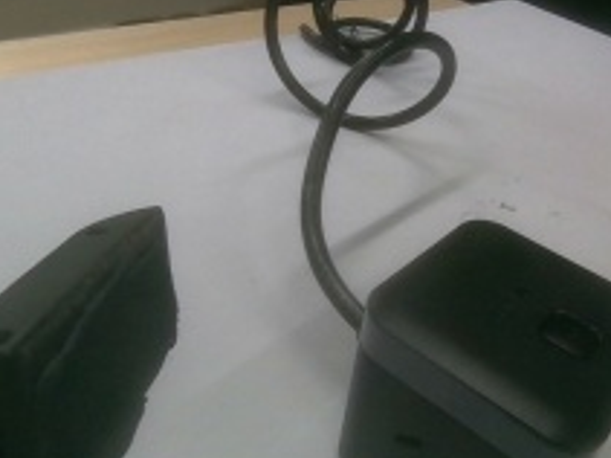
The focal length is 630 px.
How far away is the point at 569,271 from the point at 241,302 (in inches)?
4.42

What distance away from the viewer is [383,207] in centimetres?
28.0

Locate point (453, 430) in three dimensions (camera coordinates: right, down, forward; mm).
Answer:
(33, 44, 138)

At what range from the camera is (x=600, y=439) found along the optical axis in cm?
12.2

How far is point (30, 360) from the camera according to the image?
0.219ft

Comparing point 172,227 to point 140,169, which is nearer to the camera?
point 172,227

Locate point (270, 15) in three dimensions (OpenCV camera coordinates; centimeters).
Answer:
(-1.8, -11.4, 33.4)

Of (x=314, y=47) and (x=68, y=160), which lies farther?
(x=314, y=47)

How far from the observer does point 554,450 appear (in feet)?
0.395

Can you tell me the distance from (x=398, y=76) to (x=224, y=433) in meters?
0.280

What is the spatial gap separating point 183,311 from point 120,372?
13.6cm

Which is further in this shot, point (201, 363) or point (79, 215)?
point (79, 215)

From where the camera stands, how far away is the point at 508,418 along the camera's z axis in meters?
0.125

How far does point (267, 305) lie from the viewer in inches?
8.86

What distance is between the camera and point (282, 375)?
7.91 inches

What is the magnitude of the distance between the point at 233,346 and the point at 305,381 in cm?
2.7

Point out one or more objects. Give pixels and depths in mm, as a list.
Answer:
- power cube [502,360]: 134 mm

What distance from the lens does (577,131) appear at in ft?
1.194
